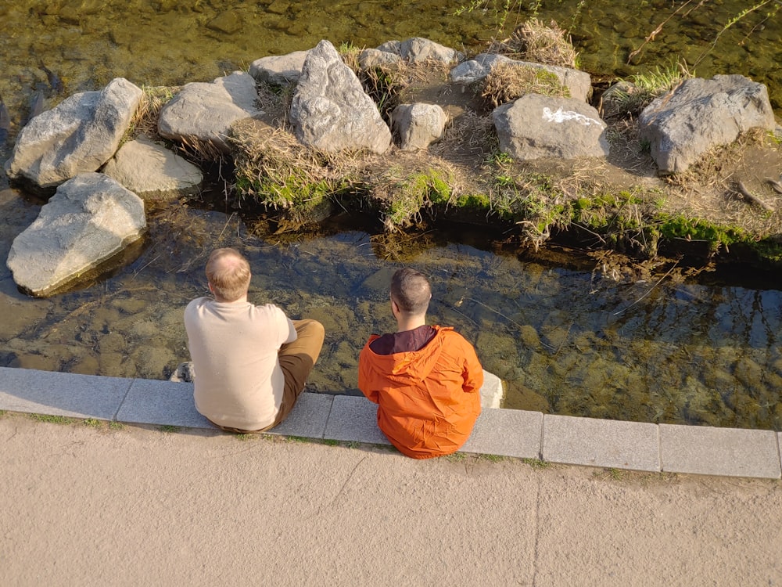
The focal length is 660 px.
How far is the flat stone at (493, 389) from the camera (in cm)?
450.0
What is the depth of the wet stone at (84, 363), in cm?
514.8
